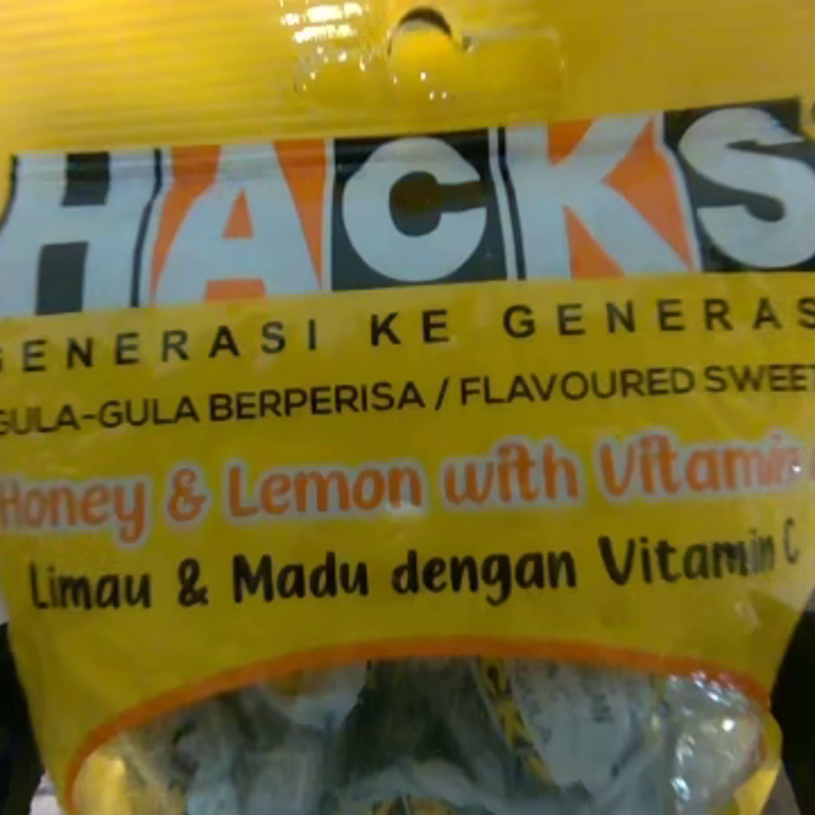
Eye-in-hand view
Prompt: In the gripper's own frame, what is the left/right and up/down move toward the bag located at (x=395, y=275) in centimetres? Answer in JSON. Use signs: + is left and up.
Response: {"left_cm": 0.0, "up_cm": 5.3}

